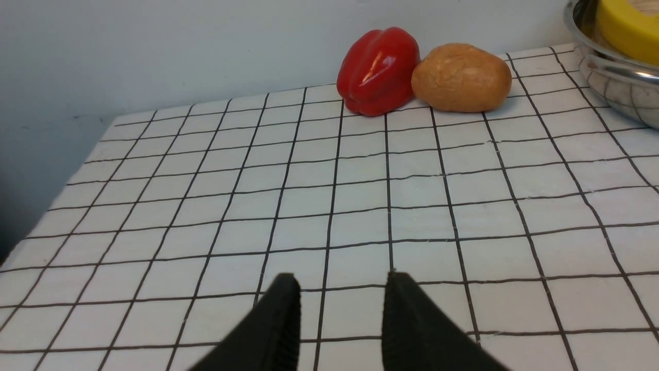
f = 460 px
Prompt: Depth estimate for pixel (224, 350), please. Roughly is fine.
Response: It's roughly 8 cm from the lens.

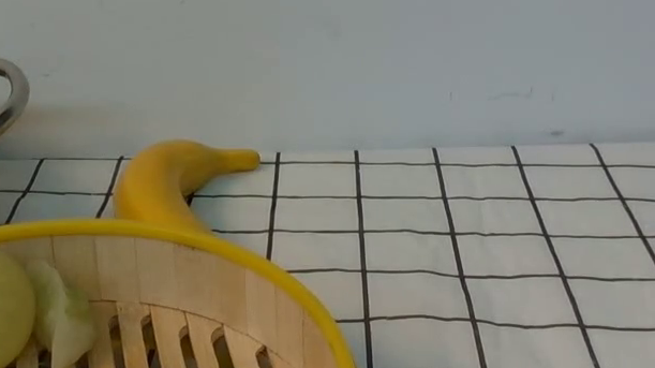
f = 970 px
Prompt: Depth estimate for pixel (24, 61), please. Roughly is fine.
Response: It's roughly 57 cm from the lens.

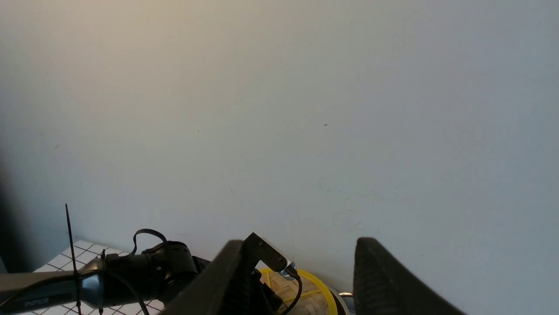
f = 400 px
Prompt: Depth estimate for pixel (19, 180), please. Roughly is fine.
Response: It's roughly 113 cm from the lens.

